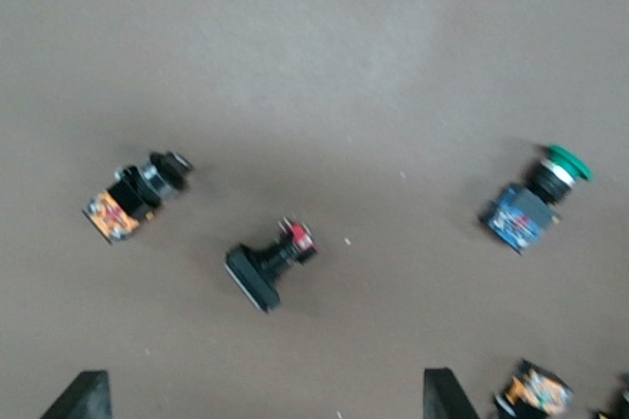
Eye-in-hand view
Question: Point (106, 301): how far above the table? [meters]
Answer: ~0.000 metres

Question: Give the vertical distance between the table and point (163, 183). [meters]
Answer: ~0.026 metres

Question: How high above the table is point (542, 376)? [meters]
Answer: ~0.023 metres

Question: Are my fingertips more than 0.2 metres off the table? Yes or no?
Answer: Yes

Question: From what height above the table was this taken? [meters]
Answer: ~0.417 metres

